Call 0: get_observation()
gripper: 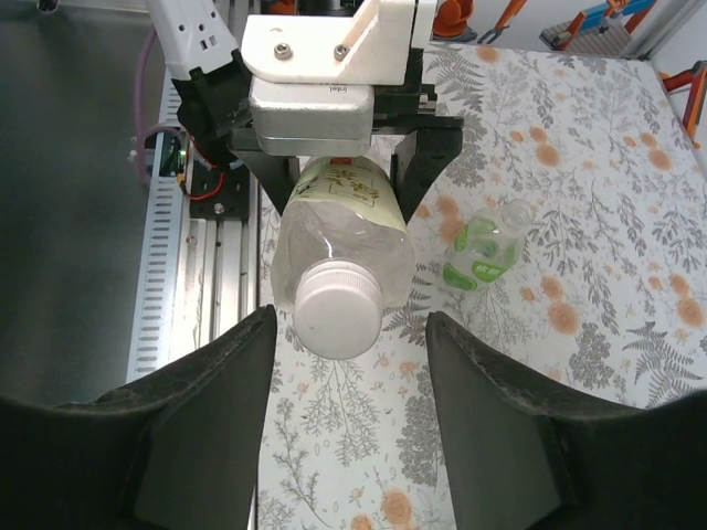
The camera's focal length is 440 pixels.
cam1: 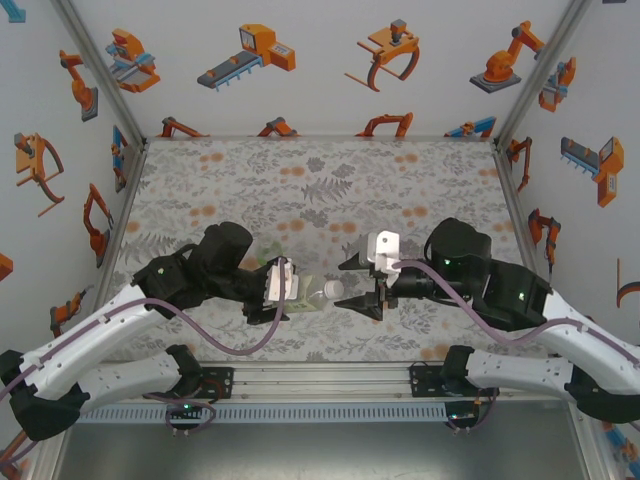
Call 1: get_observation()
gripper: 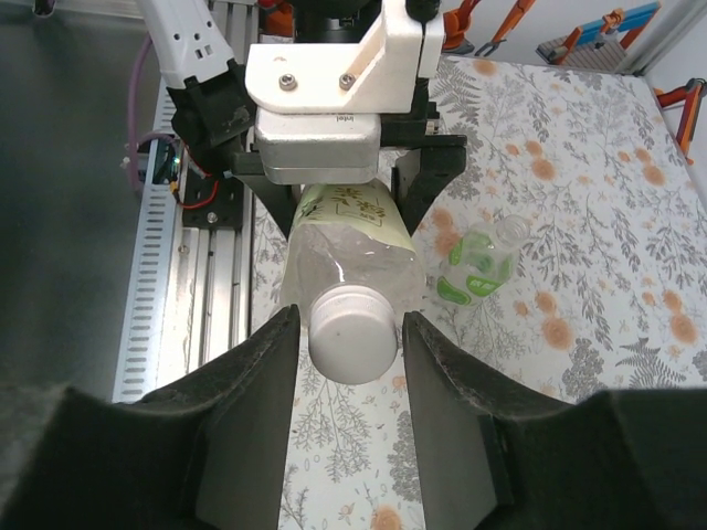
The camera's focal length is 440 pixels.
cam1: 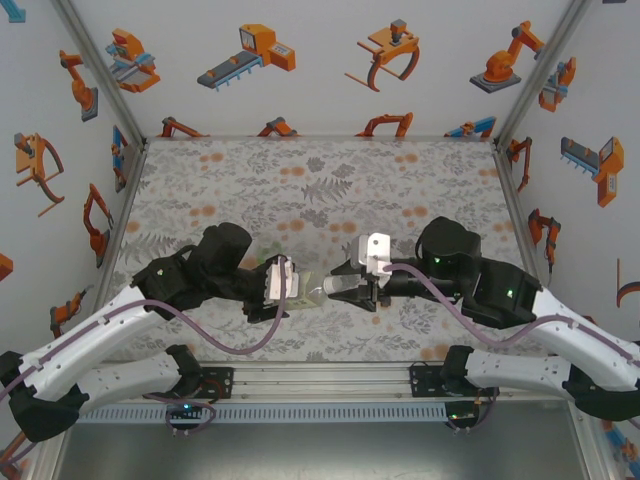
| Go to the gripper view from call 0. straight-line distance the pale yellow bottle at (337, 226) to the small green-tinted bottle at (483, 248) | 306 mm |
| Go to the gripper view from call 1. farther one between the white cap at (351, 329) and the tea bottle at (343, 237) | The tea bottle |
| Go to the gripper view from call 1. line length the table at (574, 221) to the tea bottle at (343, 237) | 565 mm |
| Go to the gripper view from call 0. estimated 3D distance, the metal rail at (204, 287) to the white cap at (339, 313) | 389 mm |
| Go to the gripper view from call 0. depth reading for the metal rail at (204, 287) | 495 mm |
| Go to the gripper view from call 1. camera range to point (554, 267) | 592 mm |
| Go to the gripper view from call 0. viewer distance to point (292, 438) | 445 mm |
